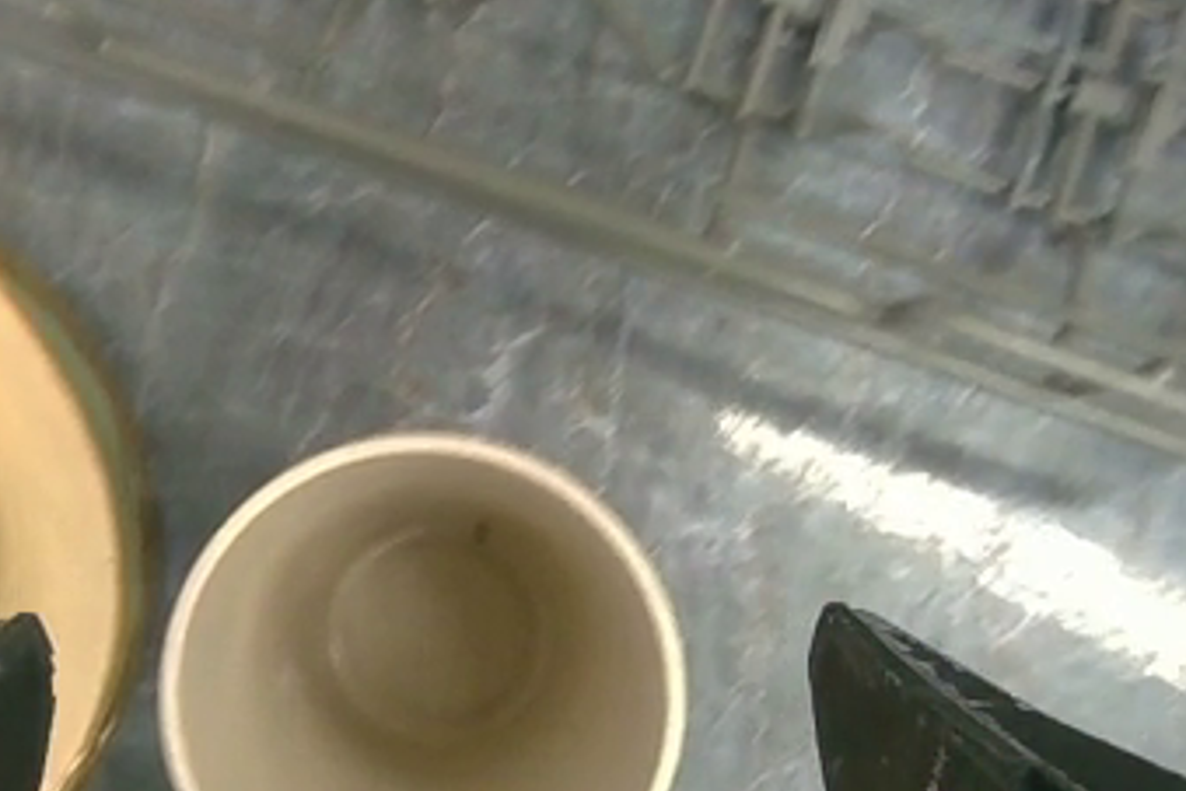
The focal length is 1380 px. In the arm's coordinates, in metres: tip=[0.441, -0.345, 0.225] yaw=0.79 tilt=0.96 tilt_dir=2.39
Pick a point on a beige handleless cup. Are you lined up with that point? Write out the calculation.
Beige handleless cup: pixel (425, 684)
Where the gripper would land if it went straight down: (475, 614)
Gap right in the picture ~ -0.013 m
Gap up in the picture ~ -0.018 m
Picture right, in the arm's axes = (cos(yaw), sin(yaw)) = (cos(0.79), sin(0.79)) = (0.704, 0.710)
Picture up, in the arm's axes = (-sin(yaw), cos(yaw)) = (-0.710, 0.704)
Move = gap right * picture right + gap up * picture up = -0.013 * (0.704, 0.710) + (-0.018) * (-0.710, 0.704) = (0.004, -0.022) m
Target = tip + move = (0.441, -0.345) + (0.004, -0.022) = (0.445, -0.367) m
Distance to move = sqrt(0.004**2 + (-0.022)**2) = 0.022 m
Lined up (within 0.02 m)? 0.022 >= 0.02, so no
